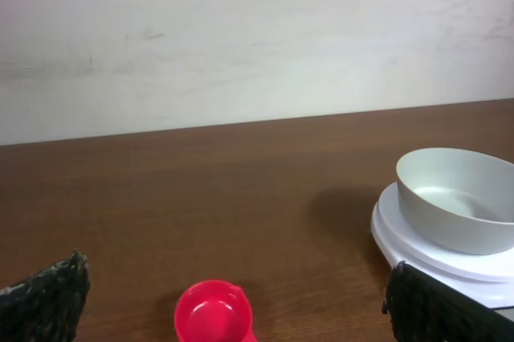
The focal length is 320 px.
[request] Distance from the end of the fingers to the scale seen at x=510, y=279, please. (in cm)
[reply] approx. 28.0 centimeters
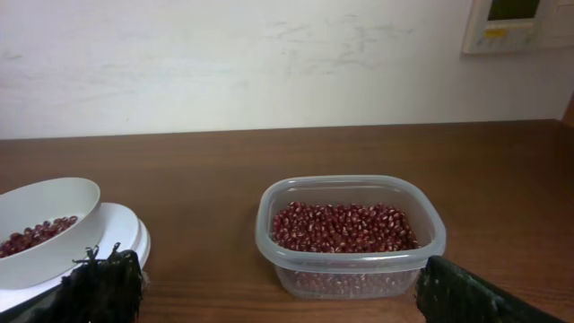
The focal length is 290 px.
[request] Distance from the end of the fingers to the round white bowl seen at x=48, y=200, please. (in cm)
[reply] approx. 34.0 centimeters
